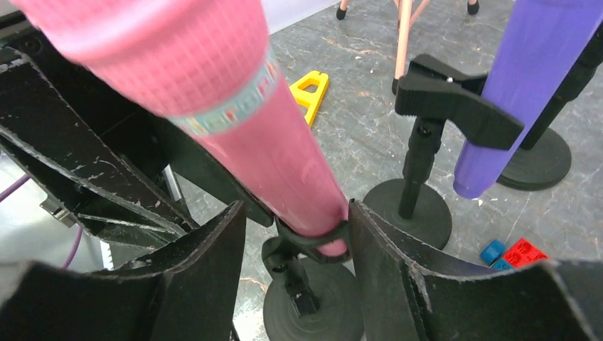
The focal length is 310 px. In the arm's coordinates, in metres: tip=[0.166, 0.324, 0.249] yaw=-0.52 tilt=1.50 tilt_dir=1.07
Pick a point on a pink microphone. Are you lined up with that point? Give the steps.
Pink microphone: pixel (180, 53)
Going straight down, the gripper lands at: (332, 303)
Offset right in the image ≈ -0.007 m
Offset up in the image ≈ -0.016 m (as if seen from straight overhead; perspective puts the point's pixel above the landing spot)
Image right, in the arm's axes = (cos(yaw), sin(yaw)) = (cos(-0.52), sin(-0.52)) = (0.868, -0.497)
Image up, in the arm's axes = (-sin(yaw), cos(yaw)) = (0.497, 0.868)
Move = offset right · image right + offset up · image up = -0.007 · (0.868, -0.497) + (-0.016) · (0.497, 0.868) = (-0.014, -0.010) m
Goal = tip + move = (0.166, 0.324) + (-0.014, -0.010) = (0.152, 0.314) m
Distance to move = √((-0.014)² + (-0.010)²) = 0.017 m
Lined up (within 0.02 m)? 0.017 < 0.02, so yes
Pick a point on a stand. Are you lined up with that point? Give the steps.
Stand: pixel (436, 94)
Going straight down, the gripper lands at: (332, 303)
Offset right in the image ≈ 0.087 m
Offset up in the image ≈ 0.079 m
Image right, in the arm's axes = (cos(yaw), sin(yaw)) = (cos(-0.52), sin(-0.52)) = (0.868, -0.497)
Image up, in the arm's axes = (-sin(yaw), cos(yaw)) = (0.497, 0.868)
Move = offset right · image right + offset up · image up = 0.087 · (0.868, -0.497) + 0.079 · (0.497, 0.868) = (0.115, 0.025) m
Goal = tip + move = (0.166, 0.324) + (0.115, 0.025) = (0.281, 0.349) m
Distance to move = √(0.115² + 0.025²) = 0.118 m
Lined up (within 0.02 m)? 0.118 ≥ 0.02, so no
